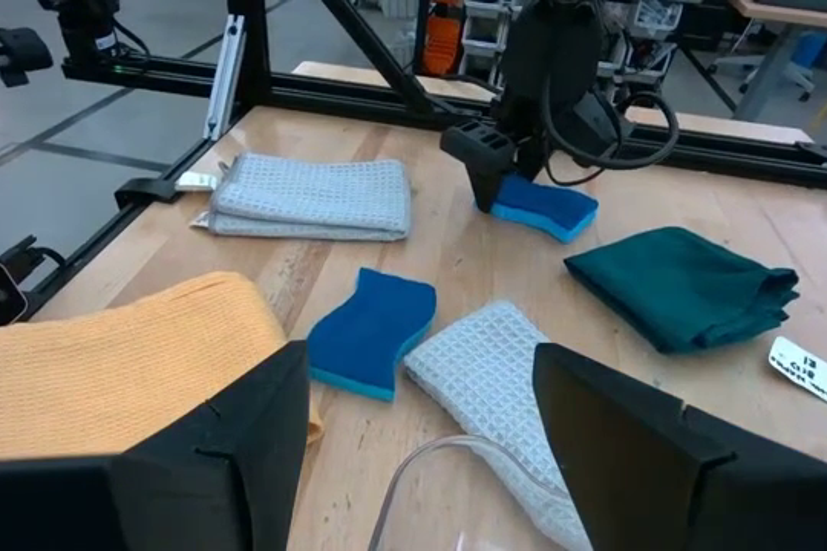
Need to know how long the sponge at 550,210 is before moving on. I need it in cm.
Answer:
Maybe 8.9 cm.
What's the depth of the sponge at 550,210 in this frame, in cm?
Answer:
Looks like 46.1 cm.
